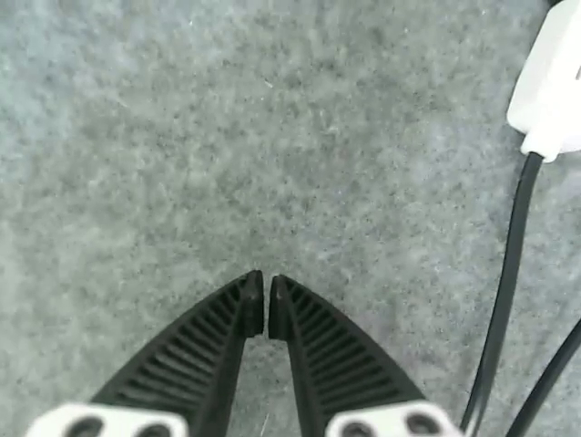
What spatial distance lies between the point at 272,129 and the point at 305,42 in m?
0.031

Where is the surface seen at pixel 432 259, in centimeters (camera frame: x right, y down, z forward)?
(4.9, 1.4, 14.2)

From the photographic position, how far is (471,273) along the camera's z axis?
0.475ft

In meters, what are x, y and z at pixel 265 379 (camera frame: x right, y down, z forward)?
(-0.008, 0.052, 0.132)

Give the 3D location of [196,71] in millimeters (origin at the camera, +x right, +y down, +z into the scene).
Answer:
(-29, -46, 130)

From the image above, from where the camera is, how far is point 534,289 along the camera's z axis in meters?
0.149

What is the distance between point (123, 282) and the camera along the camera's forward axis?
12.4 cm

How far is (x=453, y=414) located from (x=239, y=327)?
0.089 metres

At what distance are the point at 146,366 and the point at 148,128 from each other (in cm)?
7.2

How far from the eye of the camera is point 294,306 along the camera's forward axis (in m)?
0.114

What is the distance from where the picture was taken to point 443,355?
0.143 meters

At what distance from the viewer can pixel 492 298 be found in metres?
0.147

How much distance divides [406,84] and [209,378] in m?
0.112

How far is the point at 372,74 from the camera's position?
13.9cm

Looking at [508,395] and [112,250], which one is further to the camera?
[508,395]

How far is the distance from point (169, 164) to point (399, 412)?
9.4cm

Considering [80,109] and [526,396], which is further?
[526,396]

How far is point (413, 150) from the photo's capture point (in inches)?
5.56

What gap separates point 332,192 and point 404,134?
0.107ft

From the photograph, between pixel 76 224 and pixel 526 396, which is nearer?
pixel 76 224

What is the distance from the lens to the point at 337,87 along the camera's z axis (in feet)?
0.449
